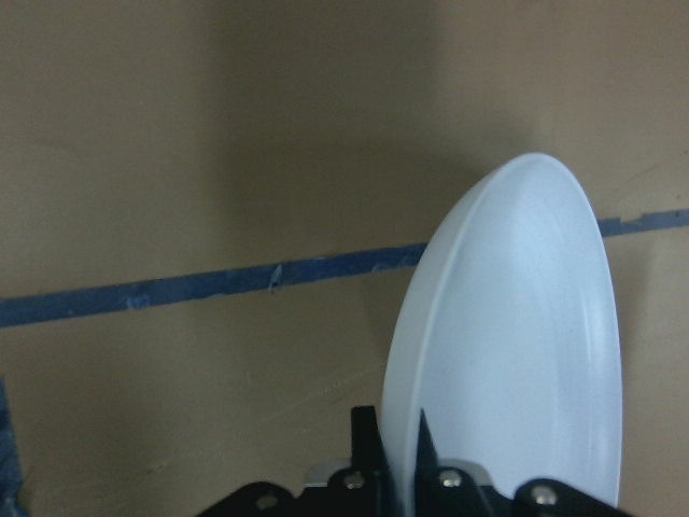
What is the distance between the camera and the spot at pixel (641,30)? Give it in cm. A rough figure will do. 25 cm
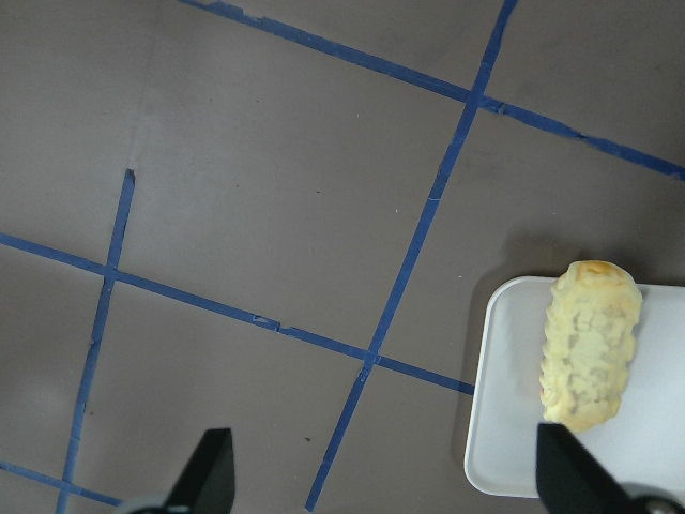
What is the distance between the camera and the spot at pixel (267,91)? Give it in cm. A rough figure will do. 39 cm
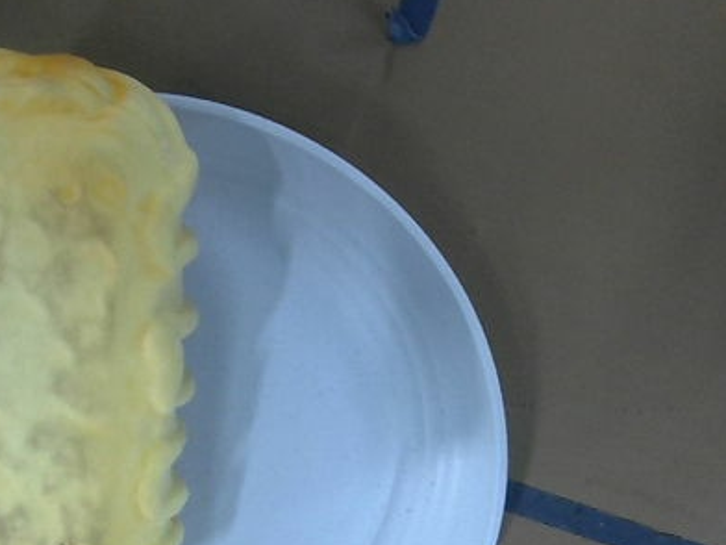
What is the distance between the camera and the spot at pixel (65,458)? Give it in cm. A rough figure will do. 20 cm
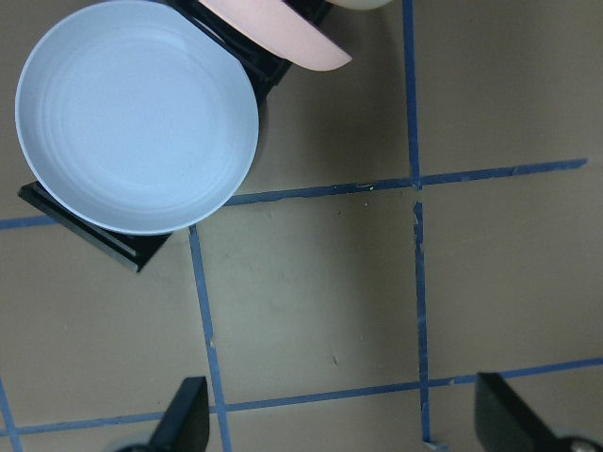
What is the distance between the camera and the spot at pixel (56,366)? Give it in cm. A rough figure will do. 48 cm
